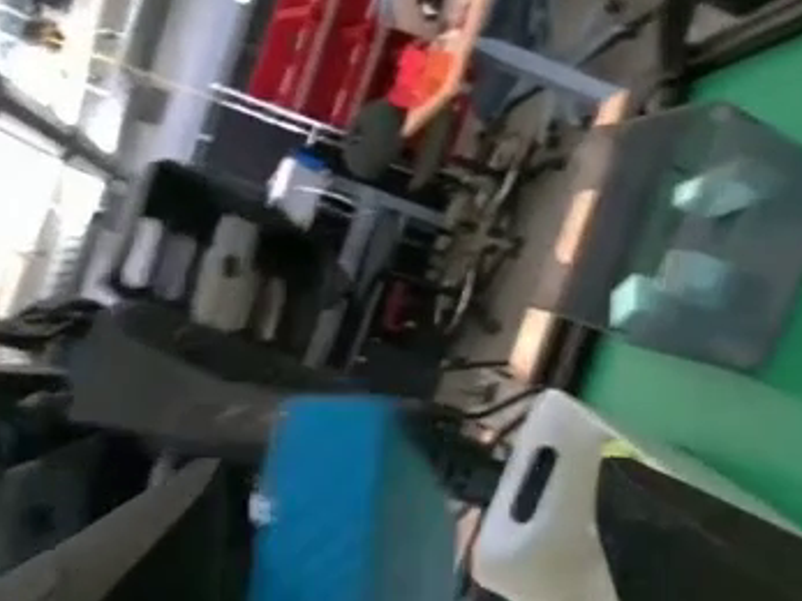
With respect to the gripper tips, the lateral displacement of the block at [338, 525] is 1.0cm left.
